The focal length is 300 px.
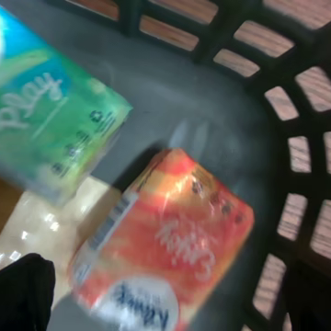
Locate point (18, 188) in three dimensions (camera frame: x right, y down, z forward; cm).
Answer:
(-6.2, 1.0, 12.6)

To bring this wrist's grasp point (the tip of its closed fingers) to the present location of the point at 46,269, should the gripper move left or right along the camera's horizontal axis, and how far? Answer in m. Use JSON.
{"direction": "left", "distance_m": 0.041}

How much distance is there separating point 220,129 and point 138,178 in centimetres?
5.1

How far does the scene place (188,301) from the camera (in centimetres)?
12.7

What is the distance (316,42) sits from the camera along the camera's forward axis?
0.095 meters

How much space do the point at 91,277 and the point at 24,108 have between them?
7.2cm

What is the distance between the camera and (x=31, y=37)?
119 millimetres

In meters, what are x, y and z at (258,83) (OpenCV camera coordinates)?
(0.042, -0.037, 0.135)

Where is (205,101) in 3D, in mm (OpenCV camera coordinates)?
(20, -32, 152)

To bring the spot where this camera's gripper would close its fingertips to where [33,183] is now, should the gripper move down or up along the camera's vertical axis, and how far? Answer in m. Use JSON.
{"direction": "up", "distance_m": 0.027}

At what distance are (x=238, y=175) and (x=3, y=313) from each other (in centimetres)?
11.8

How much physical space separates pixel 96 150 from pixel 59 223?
40mm

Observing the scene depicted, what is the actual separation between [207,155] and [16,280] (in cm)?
10.4

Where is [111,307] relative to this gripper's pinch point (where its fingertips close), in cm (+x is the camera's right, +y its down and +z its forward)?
(-2.2, 2.5, 2.9)

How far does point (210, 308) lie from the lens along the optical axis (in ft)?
0.502

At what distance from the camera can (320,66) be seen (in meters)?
0.103

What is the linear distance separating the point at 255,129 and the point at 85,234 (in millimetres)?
98

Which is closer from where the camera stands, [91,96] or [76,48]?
[91,96]

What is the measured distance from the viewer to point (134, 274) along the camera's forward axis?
0.124m

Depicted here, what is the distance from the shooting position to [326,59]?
0.324 feet

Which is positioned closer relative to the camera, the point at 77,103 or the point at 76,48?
the point at 77,103

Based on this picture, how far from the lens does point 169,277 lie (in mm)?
126

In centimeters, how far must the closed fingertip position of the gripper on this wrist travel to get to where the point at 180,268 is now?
3.3

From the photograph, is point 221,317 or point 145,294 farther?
point 221,317

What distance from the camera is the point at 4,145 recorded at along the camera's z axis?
0.367 ft
